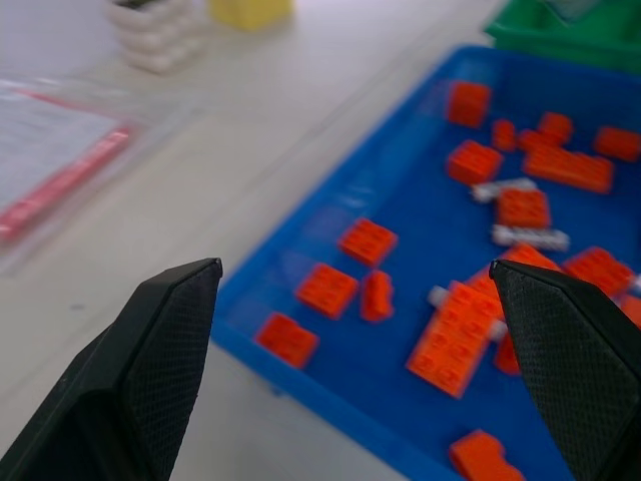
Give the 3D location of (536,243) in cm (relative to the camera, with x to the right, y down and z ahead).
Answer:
(14.7, 0.0, 26.3)

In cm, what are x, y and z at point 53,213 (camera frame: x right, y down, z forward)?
(-22.7, -2.5, 33.4)

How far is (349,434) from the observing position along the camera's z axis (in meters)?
0.154

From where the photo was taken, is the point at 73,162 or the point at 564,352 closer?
the point at 564,352

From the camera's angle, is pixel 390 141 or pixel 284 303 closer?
pixel 284 303

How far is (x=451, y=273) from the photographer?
260 mm

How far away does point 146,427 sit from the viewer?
0.200ft

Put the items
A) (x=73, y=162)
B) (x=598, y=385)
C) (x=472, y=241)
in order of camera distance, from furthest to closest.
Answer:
1. (x=73, y=162)
2. (x=472, y=241)
3. (x=598, y=385)

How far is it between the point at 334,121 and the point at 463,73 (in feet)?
0.421

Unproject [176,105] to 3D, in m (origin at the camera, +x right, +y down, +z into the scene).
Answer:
(-0.157, -0.152, 0.433)

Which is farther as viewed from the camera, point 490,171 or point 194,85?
point 194,85

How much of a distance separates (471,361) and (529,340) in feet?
0.449

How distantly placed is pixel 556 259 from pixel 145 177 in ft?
1.124

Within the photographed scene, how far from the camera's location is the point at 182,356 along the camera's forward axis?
75mm

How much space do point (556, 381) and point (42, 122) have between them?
464 mm

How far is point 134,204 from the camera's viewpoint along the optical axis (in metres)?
0.340

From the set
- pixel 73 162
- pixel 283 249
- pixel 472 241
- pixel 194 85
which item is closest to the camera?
pixel 283 249

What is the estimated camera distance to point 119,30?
46.7 cm

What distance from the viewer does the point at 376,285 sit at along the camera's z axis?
24.2 cm

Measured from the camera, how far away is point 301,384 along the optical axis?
6.55 inches

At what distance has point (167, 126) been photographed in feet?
1.324

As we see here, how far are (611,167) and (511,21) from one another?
17.2cm

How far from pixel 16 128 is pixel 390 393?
0.416m
